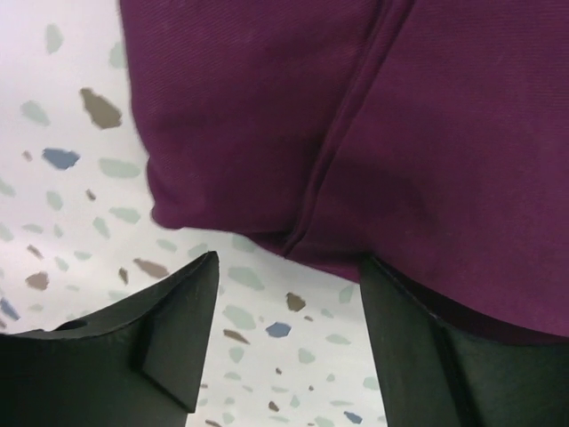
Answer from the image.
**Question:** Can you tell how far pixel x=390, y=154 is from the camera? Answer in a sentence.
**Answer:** Pixel x=390, y=154 lies at roughly 0.118 m from the camera.

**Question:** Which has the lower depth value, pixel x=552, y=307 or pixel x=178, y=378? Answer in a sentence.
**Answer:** Looking at pixel x=552, y=307 and pixel x=178, y=378, what sits nearer the lens is pixel x=178, y=378.

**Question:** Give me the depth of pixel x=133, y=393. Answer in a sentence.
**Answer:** The scene depth at pixel x=133, y=393 is 0.071 m.

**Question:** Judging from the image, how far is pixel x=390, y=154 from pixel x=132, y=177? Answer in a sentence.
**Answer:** Between pixel x=390, y=154 and pixel x=132, y=177, the distance is 0.120 m.

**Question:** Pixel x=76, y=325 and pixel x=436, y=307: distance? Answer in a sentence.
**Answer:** The estimated distance from pixel x=436, y=307 to pixel x=76, y=325 is 0.083 m.

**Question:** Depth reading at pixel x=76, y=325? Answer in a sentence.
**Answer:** Looking through the camera, pixel x=76, y=325 is about 0.074 m away.

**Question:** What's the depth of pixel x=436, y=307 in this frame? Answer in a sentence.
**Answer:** Pixel x=436, y=307 has a depth from the camera of 0.086 m.

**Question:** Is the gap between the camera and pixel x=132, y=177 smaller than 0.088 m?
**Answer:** no

